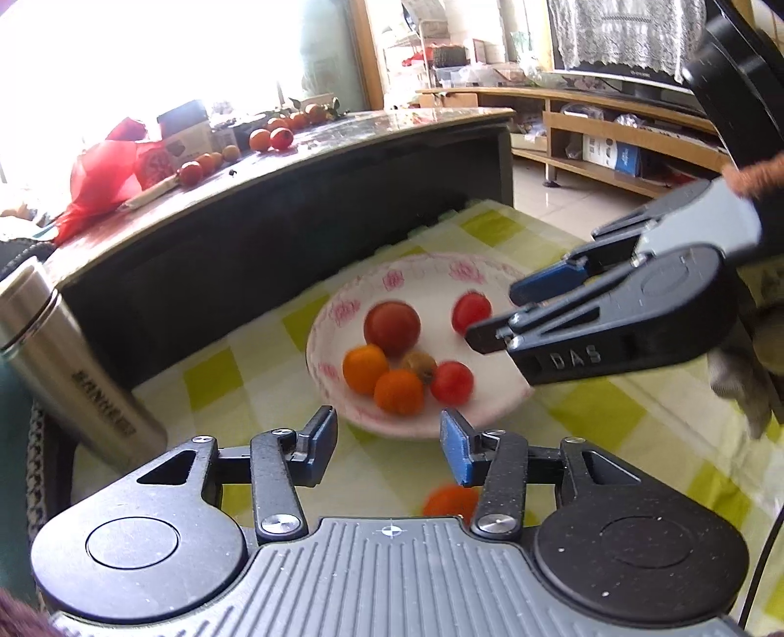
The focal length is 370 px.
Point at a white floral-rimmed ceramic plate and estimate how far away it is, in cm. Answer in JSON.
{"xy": [428, 281], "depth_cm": 32.4}
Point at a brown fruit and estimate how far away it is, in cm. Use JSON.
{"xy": [393, 326], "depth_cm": 26.1}
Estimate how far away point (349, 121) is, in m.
0.54
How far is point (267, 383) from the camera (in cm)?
29.3
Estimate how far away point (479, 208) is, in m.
0.43
